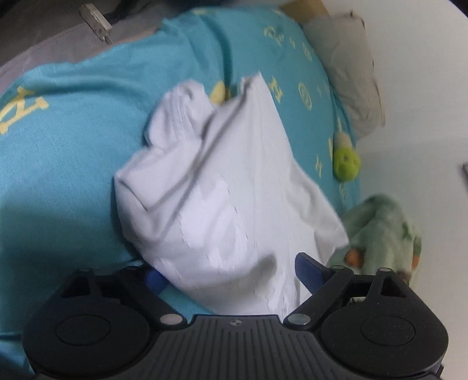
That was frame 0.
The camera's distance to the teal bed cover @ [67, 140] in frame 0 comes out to 0.109 m.
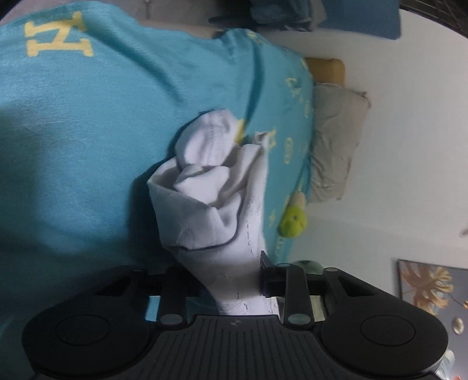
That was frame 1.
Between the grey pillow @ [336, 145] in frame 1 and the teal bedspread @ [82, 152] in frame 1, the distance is 1.144 m.
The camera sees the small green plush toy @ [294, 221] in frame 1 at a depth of 0.729 m.
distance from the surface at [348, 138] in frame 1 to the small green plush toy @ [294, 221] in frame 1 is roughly 0.626 m
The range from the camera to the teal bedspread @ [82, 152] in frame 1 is 0.082 m.
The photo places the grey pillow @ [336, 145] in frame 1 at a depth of 1.022 m.
